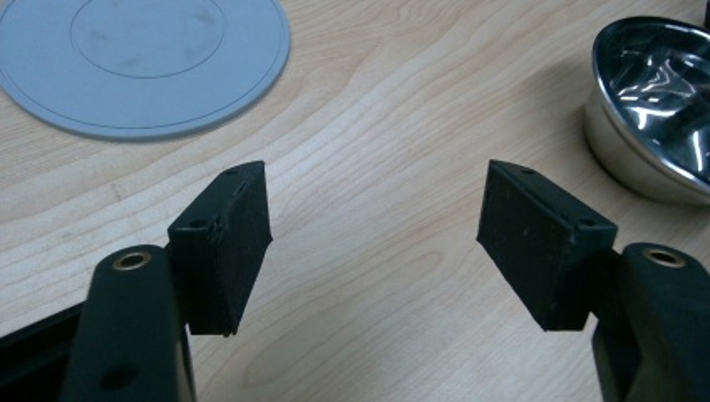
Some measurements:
Input: The surface at (x=600, y=290) is how far from the camera? I need it in cm. Tell me briefly.
Output: The surface at (x=600, y=290) appears at a camera distance of 7.5 cm.
Input: Quick check: how far is the surface at (x=41, y=81) from the surface at (x=600, y=290)? I need it in cm. Tell me briefly.
Output: The straight-line distance between the surface at (x=41, y=81) and the surface at (x=600, y=290) is 25.4 cm.
Input: I need to know: is the surface at (x=558, y=203) over 13 cm from the camera? (Y/N)
Output: N
